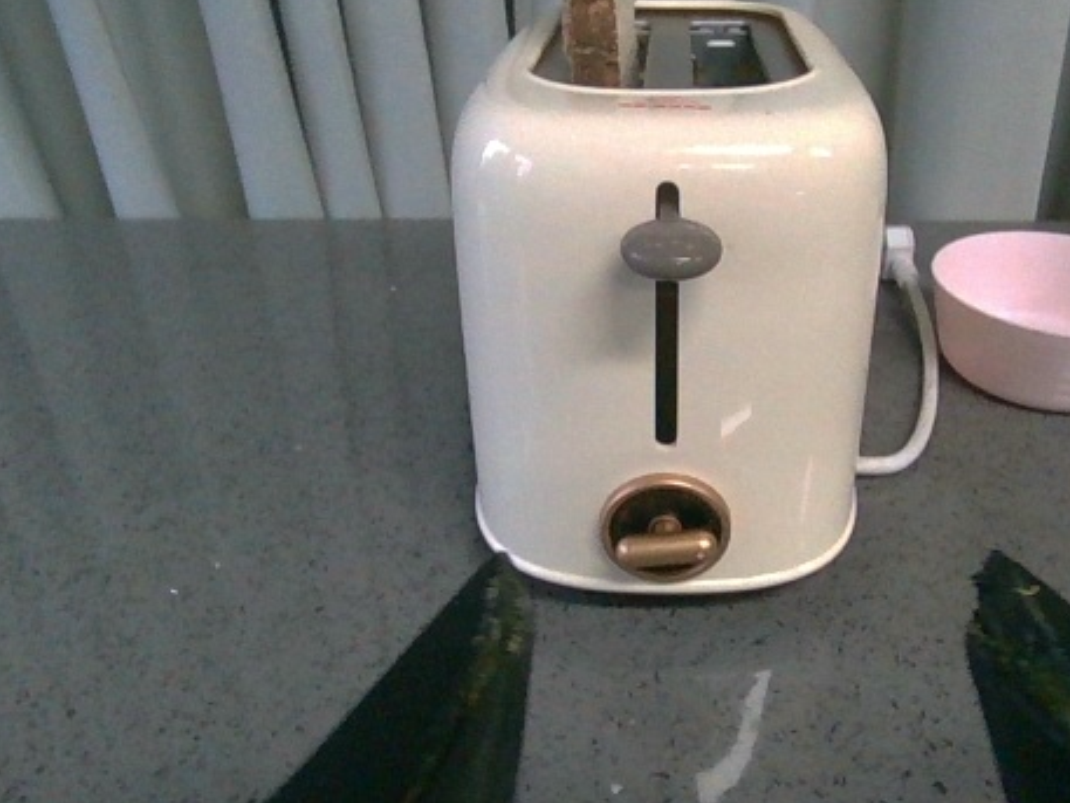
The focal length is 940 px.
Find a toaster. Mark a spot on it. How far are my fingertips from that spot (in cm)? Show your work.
Where the fingertips would meet: pixel (727, 566), depth ≈ 10.2 cm
Toaster: pixel (670, 237), depth ≈ 21.7 cm
Forward = object depth - fingertip depth = 21.7 - 10.2 = 11.5 cm
Right of the fingertips ≈ -0.3 cm
Down from the fingertips ≈ -5.2 cm
Distance = √(forward² + right² + down²) = √(11.5² + (-0.3)² + (-5.2)²) = 12.6 cm
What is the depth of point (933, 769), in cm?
25.5
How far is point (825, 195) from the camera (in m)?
0.24
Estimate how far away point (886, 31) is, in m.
0.60
